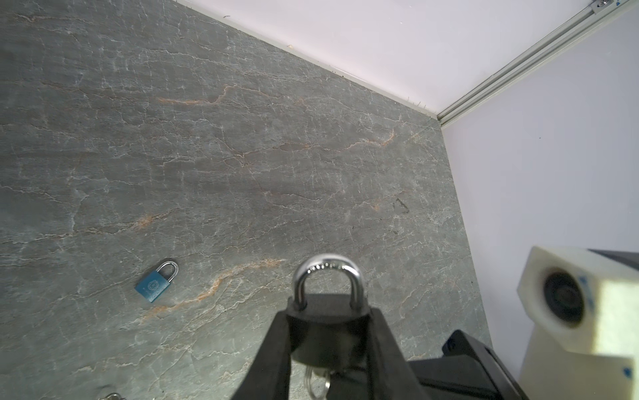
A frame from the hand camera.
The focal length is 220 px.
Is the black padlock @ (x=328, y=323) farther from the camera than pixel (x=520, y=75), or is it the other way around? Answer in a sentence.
Between the black padlock @ (x=328, y=323) and pixel (x=520, y=75), the one lying at greater depth is pixel (x=520, y=75).

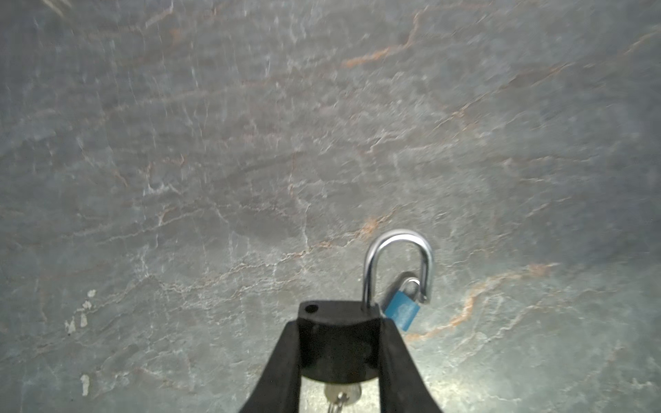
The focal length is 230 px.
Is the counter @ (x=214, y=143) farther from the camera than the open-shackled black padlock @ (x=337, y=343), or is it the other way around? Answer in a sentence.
Between the counter @ (x=214, y=143) and the open-shackled black padlock @ (x=337, y=343), the one lying at greater depth is the counter.

